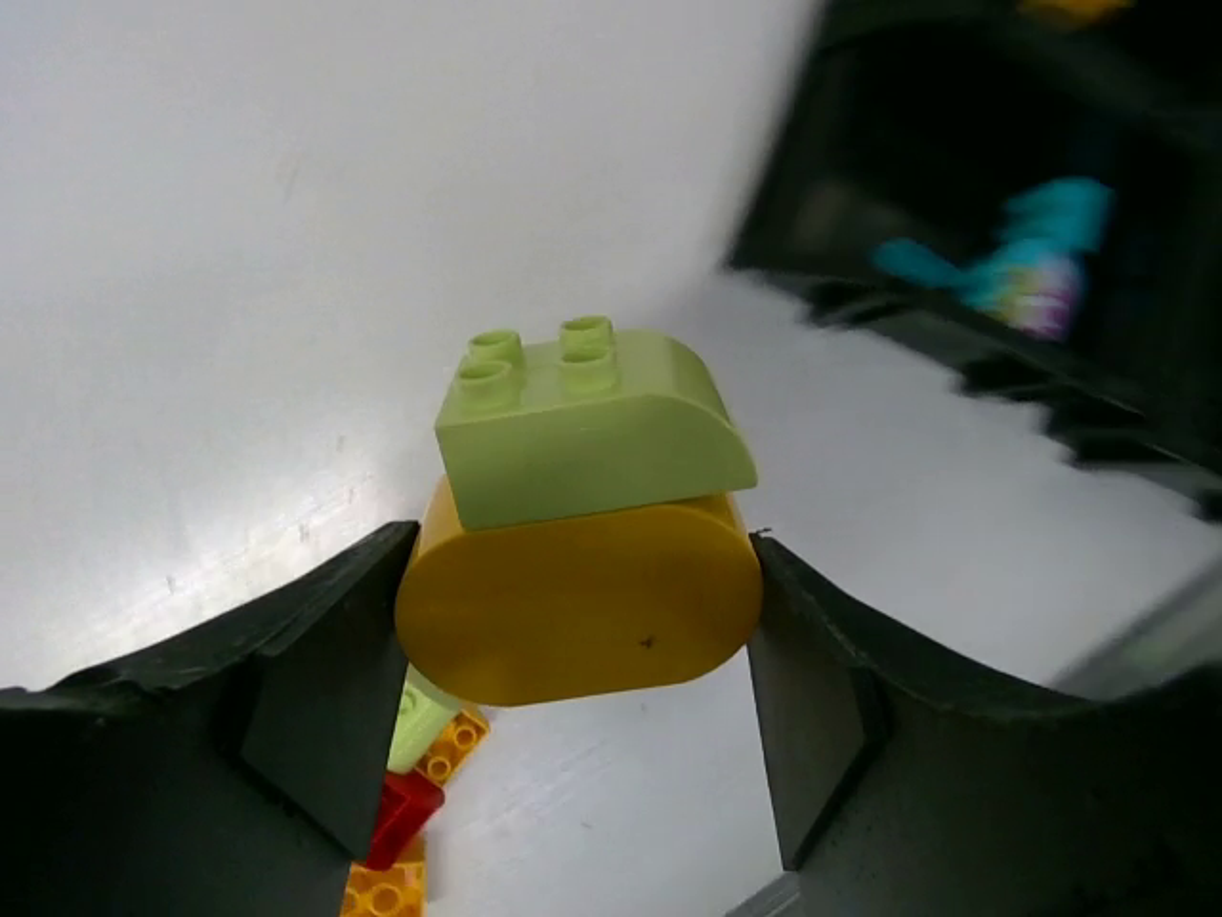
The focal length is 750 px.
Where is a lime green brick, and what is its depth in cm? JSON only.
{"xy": [587, 425], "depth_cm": 11.3}
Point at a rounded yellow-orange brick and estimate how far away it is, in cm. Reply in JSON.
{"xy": [579, 597], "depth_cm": 12.7}
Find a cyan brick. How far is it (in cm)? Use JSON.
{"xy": [1032, 258], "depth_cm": 34.5}
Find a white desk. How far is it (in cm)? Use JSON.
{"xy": [230, 289], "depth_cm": 30.8}
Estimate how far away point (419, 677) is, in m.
0.294
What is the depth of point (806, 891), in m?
0.100
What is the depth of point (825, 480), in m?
0.362
